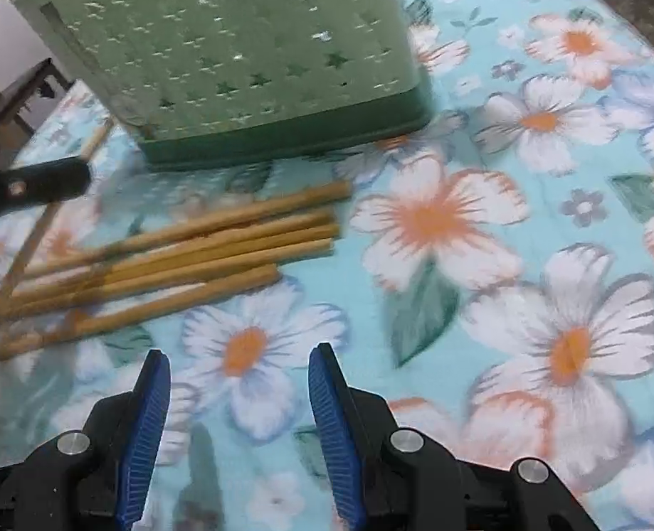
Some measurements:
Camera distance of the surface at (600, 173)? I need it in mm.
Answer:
approx. 148 mm
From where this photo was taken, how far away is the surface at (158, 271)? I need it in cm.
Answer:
approx. 19.0 cm
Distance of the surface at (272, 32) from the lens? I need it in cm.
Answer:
approx. 16.7 cm
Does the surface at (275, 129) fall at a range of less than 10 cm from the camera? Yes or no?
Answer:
no
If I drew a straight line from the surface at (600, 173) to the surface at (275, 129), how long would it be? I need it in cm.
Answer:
approx. 15.4 cm
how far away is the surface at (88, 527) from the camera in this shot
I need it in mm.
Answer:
approx. 58 mm
